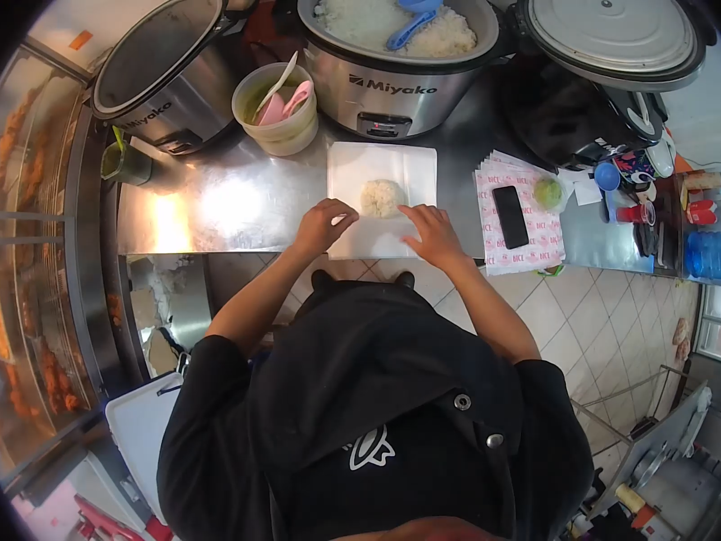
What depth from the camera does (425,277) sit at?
1549 mm

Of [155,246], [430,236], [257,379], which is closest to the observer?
[257,379]

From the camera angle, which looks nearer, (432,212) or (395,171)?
(432,212)

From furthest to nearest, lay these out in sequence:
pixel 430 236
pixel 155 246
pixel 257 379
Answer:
pixel 155 246, pixel 430 236, pixel 257 379

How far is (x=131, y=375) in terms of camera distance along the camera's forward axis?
62.3cm

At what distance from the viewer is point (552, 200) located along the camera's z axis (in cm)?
59.3

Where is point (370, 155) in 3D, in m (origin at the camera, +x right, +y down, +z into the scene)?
(0.022, -0.278, 0.628)

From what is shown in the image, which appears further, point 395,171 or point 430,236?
point 395,171

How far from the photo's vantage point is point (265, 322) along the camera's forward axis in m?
0.417

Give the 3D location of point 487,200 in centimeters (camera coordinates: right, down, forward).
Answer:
(33.0, -18.5, 65.4)

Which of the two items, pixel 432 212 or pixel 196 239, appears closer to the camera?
pixel 432 212

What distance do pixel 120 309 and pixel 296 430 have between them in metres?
0.854

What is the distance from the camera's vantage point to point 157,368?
1.331 m

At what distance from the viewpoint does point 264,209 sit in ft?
2.078

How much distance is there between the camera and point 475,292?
48.2 cm

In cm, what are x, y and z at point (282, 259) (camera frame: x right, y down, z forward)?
(-13.2, -1.9, 46.1)

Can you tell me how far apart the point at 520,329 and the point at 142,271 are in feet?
6.036

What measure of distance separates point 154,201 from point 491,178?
3.092ft

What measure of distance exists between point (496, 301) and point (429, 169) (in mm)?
363

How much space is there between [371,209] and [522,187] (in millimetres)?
427

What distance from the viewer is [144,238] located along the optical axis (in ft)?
2.050

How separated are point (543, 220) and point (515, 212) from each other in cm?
10.3

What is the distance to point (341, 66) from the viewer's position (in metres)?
0.392
